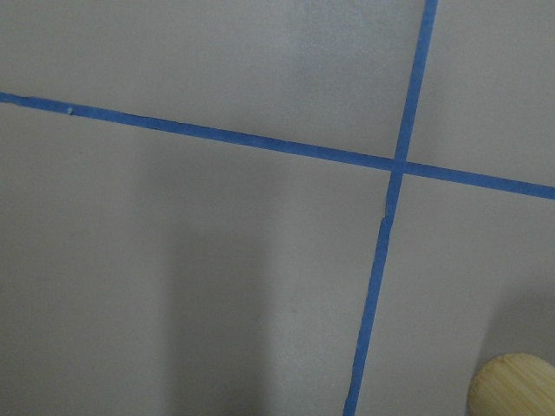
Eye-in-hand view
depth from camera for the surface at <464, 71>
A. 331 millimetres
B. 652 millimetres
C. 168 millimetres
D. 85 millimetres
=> A
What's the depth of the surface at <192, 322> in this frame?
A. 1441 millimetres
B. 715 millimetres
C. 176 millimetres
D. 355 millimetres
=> D
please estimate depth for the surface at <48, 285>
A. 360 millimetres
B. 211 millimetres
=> A
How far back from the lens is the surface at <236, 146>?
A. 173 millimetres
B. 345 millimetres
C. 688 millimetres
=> B
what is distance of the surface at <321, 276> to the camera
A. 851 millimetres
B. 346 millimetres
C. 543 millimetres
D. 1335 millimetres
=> B
